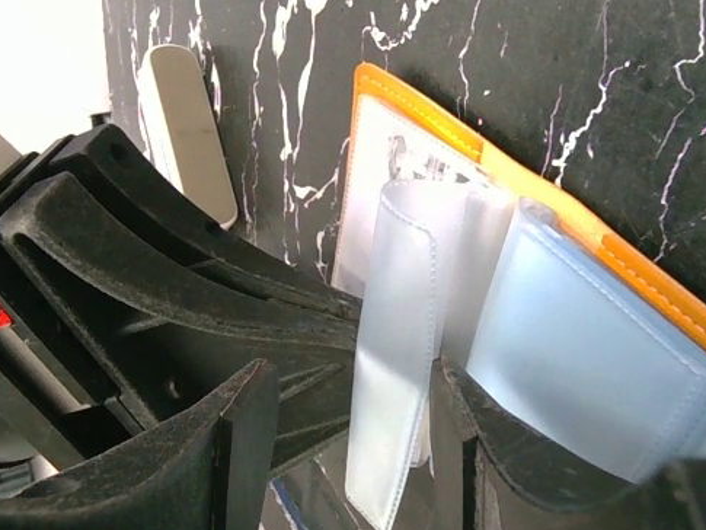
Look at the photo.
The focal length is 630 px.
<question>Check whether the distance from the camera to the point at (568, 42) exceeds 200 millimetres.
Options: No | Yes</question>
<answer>No</answer>
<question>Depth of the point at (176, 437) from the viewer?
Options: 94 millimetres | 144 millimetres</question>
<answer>94 millimetres</answer>
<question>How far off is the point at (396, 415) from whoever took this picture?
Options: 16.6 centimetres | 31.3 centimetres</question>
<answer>16.6 centimetres</answer>
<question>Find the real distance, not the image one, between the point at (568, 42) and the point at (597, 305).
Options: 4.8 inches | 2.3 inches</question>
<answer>2.3 inches</answer>
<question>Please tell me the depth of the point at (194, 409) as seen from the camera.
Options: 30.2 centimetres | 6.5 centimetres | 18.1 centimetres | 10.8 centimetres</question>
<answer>10.8 centimetres</answer>
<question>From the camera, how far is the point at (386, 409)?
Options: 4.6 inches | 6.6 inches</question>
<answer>6.6 inches</answer>
